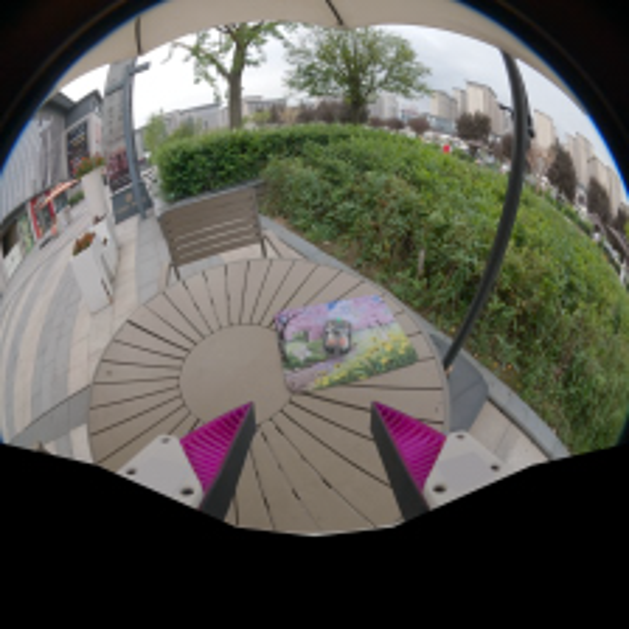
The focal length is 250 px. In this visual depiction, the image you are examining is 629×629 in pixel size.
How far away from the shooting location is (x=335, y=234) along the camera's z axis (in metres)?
2.346

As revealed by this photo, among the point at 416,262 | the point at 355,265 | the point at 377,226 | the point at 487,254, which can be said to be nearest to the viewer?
the point at 487,254

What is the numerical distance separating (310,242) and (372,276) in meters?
0.794

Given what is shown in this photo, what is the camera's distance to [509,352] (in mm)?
1066

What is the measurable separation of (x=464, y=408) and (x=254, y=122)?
601.3cm

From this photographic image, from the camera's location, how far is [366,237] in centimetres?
201.7

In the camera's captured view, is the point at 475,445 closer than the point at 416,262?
Yes

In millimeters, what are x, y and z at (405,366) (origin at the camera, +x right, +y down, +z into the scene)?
(183, 106, 464)

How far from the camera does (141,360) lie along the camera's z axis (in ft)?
1.532

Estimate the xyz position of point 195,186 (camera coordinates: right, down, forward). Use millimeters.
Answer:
(-1695, -1795, 2835)

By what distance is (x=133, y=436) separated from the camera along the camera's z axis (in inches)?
12.96

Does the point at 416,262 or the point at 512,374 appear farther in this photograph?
the point at 416,262

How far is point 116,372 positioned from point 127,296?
2.050 meters

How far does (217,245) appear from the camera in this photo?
1.139m

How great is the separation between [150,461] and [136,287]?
2626 mm

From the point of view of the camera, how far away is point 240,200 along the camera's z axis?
1100 millimetres

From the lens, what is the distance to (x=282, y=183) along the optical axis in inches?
102.48

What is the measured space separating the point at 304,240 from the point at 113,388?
229.1cm

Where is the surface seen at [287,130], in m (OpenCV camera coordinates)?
(-0.433, -2.920, 3.095)

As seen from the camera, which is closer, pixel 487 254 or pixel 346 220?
pixel 487 254

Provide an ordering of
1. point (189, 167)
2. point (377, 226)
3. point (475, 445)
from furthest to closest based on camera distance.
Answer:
point (189, 167) → point (377, 226) → point (475, 445)

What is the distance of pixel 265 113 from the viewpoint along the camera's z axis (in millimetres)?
4075

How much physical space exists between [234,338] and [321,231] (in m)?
2.038
